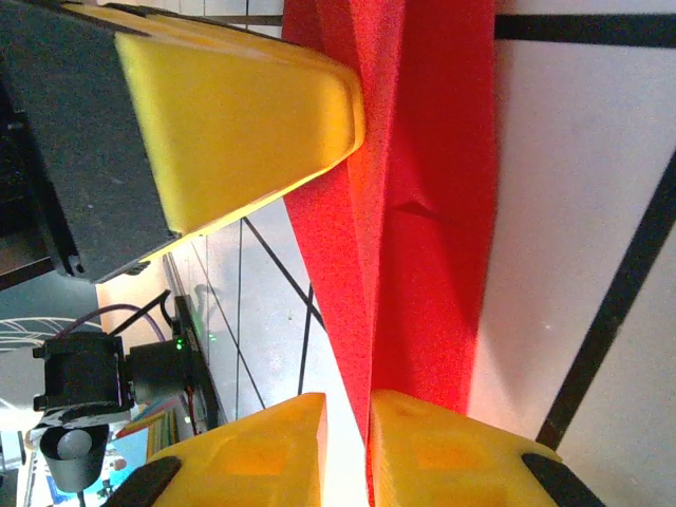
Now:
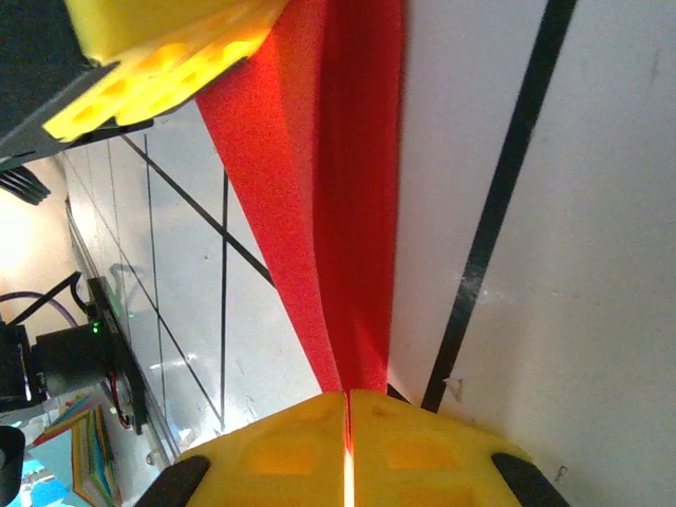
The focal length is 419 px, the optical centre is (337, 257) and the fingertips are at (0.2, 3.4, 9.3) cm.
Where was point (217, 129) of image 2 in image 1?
[298, 224]
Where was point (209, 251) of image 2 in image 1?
[294, 315]
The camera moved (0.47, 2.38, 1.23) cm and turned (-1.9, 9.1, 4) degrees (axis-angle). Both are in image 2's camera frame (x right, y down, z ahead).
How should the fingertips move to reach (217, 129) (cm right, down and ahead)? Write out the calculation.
Match in image 1: (298, 224)
Lens distortion: small
Corrected for the turn = (298, 224) rotated by (1.9, -9.1, -4) degrees = (226, 214)
Disparity in y = 214 - 129 = 85 px
Pixels from centre = 214 - 257 = -43 px
Depth = (focal length * move down - pixels from centre * move ahead) / disparity = (419 * 2.38 - (-43) * 1.23) / 85 = (997.22 - (-52.89)) / 85 = 1050.11 / 85 = 12.4 cm
Right of the camera = (x - centre x) * depth / focal length = (217 - 337) * 12.4 / 419 = -3.6 cm
Down from the camera = (y - centre y) * depth / focal length = (129 - 257) * 12.4 / 419 = -3.8 cm
Offset = (right, down, depth) - fingertips = (-3.6, -3.8, 12.4) - (0.2, 3.4, 9.3) = (-3.8, -7.2, 3.1) cm
Between the fingers? no
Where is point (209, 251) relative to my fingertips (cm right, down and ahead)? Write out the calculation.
Match in image 1: (294, 315)
Lens distortion: small
Corrected for the turn = (294, 315) rotated by (1.9, -9.1, -4) degrees = (229, 308)
Disparity in y = 308 - 251 = 57 px
Pixels from centre = 308 - 257 = 51 px
Depth = (focal length * move down - pixels from centre * move ahead) / disparity = (419 * 2.38 - 51 * 1.23) / 57 = (997.22 - 62.73) / 57 = 934.49 / 57 = 16.4 cm
Right of the camera = (x - centre x) * depth / focal length = (209 - 337) * 16.4 / 419 = -5.0 cm
Down from the camera = (y - centre y) * depth / focal length = (251 - 257) * 16.4 / 419 = -0.2 cm
Offset = (right, down, depth) - fingertips = (-5.0, -0.2, 16.4) - (0.2, 3.4, 9.3) = (-5.2, -3.6, 7.1) cm
Between the fingers? no
